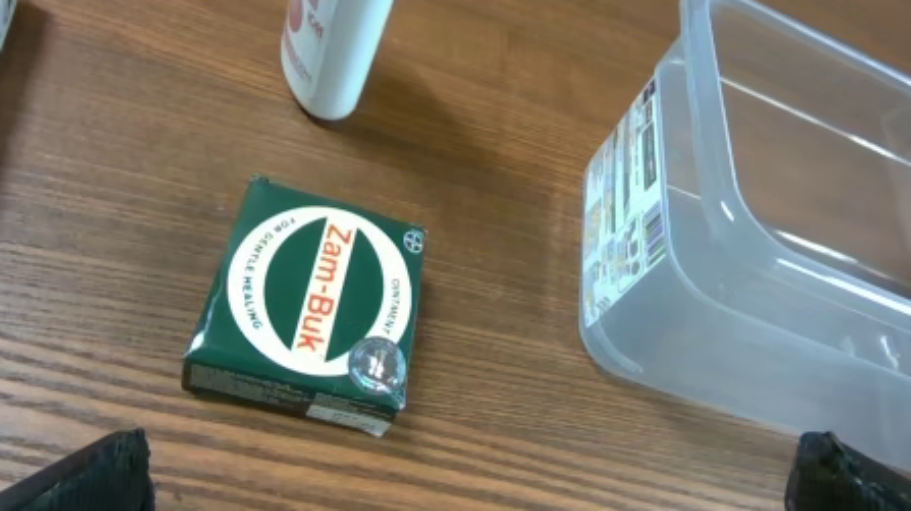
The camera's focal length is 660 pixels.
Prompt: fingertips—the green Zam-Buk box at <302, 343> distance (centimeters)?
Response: Estimated at 10.5cm.

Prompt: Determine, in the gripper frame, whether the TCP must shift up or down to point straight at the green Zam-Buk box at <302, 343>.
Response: It's down in the gripper's frame.

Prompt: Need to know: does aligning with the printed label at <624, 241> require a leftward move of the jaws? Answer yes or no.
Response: no

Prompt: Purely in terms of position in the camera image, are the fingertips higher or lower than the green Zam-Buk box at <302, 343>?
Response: The fingertips are lower in the camera image.

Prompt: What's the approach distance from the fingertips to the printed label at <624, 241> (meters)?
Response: Still 0.140m.

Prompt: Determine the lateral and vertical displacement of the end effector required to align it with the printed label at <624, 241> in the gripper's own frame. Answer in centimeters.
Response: It's 5.4cm right and 3.5cm down.

